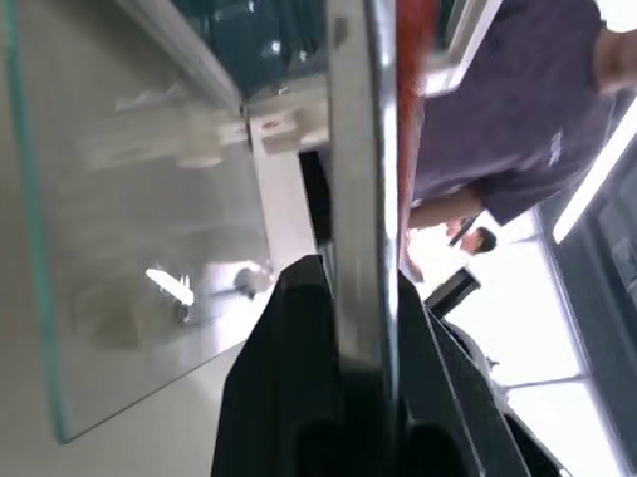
which one closer to camera, the point at (539, 10) or the point at (473, 37)?
A) the point at (539, 10)
B) the point at (473, 37)
Answer: B
Who's farther from the camera here, the point at (583, 118) or the point at (469, 373)?
A) the point at (583, 118)
B) the point at (469, 373)
Answer: A
For this image, determine the depth of the point at (510, 452).
A) 12.4 cm
B) 6.0 cm
C) 52.8 cm
D) 25.6 cm
Answer: B
What's the distance to the point at (450, 368) from the camera position?
A) 10.3 cm
B) 4.4 cm
C) 6.8 cm
Answer: C
Now find how far the point at (510, 452) is from the point at (473, 37).
A) 31.8 cm
B) 48.5 cm
Answer: A
How far off is the point at (326, 370) from whoever took this picture?
A) 6.3 cm
B) 10.5 cm
C) 29.7 cm
D) 17.7 cm
Answer: A
